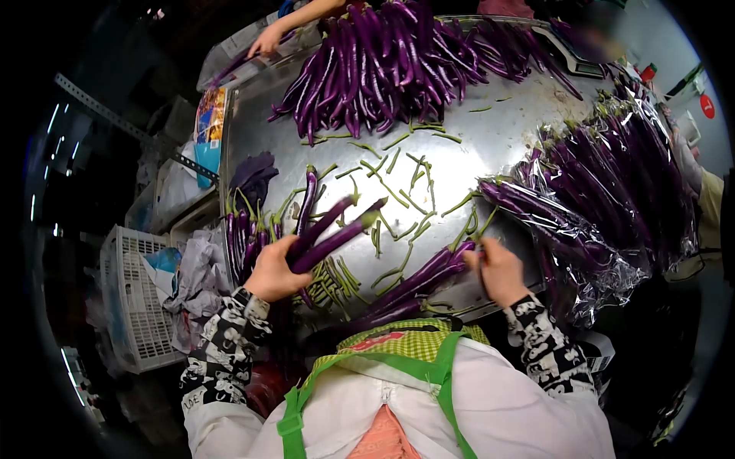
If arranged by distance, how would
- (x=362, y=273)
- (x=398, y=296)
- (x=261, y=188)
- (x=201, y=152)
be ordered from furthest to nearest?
(x=201, y=152) > (x=261, y=188) > (x=362, y=273) > (x=398, y=296)

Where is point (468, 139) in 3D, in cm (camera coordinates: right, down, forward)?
(24.4, -25.0, 58.8)

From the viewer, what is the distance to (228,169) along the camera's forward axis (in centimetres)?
69.4

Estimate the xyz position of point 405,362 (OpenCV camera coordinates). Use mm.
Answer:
(23, 123, 193)

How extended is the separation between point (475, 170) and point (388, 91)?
310 mm

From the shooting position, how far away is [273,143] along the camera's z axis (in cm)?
68.4

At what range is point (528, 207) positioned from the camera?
0.427 metres

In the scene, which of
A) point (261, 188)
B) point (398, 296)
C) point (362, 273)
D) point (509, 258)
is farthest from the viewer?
point (261, 188)

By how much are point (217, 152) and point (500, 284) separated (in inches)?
42.47

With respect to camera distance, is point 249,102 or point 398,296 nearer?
point 398,296

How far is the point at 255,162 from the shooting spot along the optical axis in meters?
0.636

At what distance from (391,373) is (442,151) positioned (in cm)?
54.1

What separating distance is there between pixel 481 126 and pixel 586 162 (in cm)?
32.6

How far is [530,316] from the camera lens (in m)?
0.303

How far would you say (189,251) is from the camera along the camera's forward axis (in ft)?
2.154

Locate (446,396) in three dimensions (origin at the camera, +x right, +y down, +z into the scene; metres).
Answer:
(0.061, 0.156, 0.173)

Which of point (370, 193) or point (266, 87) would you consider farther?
point (266, 87)

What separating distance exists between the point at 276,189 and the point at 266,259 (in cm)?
37.8

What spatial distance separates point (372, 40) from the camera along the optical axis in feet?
1.587

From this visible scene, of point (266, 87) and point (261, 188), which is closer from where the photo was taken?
point (261, 188)

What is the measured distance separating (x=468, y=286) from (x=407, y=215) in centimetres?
22.6

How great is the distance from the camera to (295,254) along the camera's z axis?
34.9cm

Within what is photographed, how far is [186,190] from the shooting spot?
2.929ft
